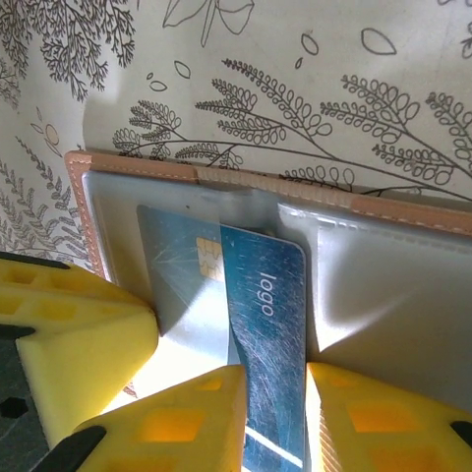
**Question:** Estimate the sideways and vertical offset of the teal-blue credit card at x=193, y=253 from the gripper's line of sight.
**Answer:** Go 0.8 in left and 1.0 in up.

